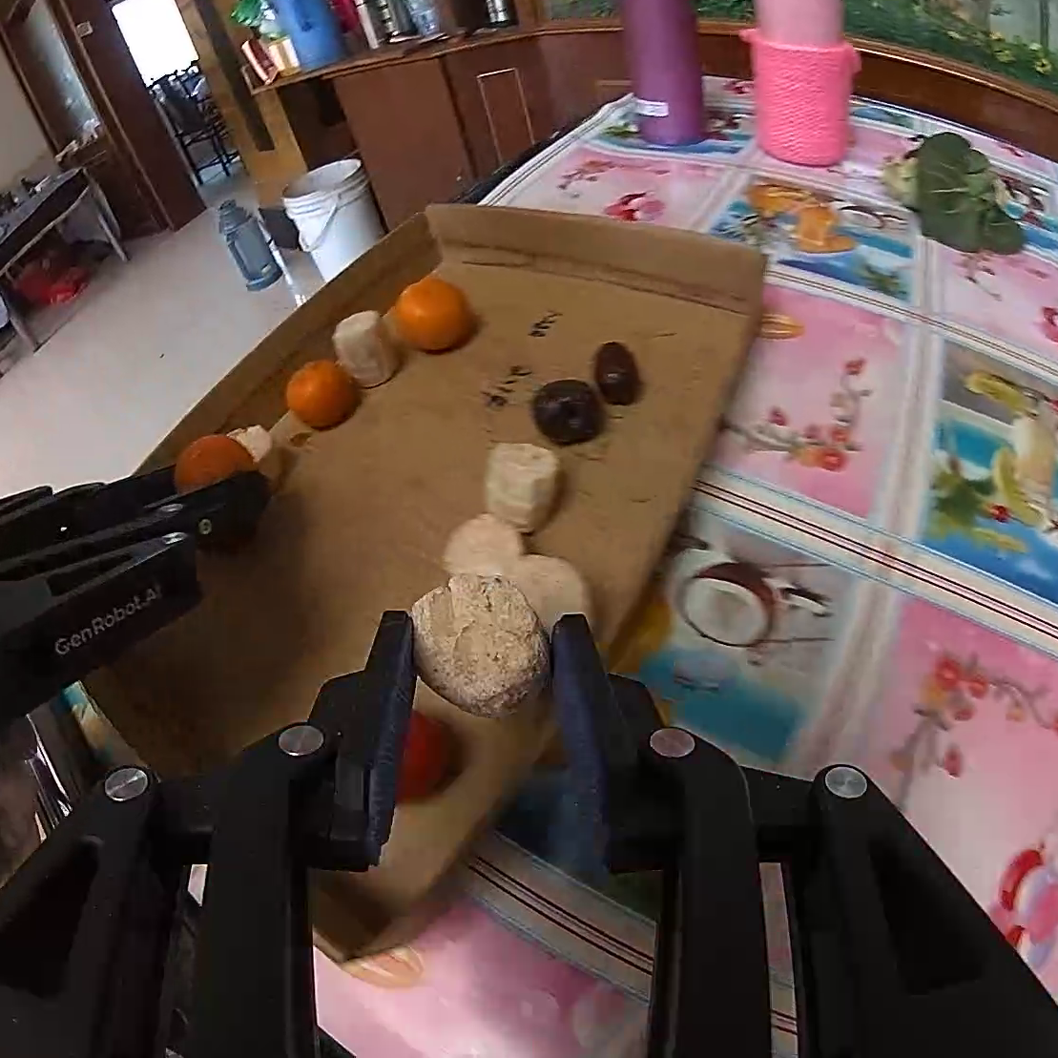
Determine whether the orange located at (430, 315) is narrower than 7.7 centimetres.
Yes
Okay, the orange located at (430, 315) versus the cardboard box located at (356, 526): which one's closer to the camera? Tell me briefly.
Closer: the cardboard box
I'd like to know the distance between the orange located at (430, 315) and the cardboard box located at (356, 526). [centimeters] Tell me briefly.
10.6 centimetres
